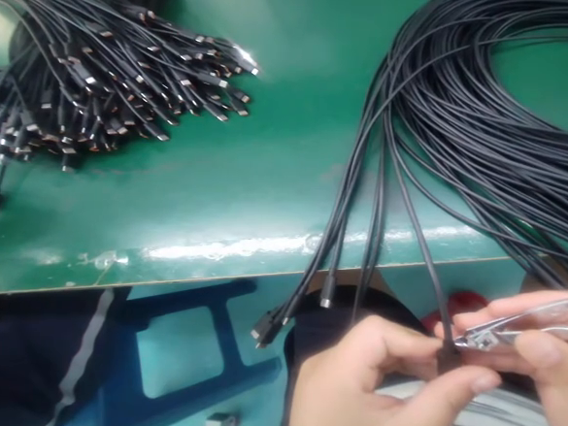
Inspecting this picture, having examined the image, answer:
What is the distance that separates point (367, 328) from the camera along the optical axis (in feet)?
0.492

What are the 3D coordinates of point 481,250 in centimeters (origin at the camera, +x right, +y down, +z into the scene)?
(13.8, 3.7, 19.2)

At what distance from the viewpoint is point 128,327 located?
26.23 inches

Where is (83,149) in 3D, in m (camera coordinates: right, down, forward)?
(-0.193, -0.089, 0.369)

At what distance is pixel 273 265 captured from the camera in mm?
254

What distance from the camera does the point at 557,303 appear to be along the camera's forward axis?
11.6cm

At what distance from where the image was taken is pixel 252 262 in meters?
0.262

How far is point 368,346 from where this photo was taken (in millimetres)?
144

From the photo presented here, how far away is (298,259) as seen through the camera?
24.7 cm

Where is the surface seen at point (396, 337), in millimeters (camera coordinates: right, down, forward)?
(54, 79, 144)

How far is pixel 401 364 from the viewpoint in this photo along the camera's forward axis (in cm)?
16.7

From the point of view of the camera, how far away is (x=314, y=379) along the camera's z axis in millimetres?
149
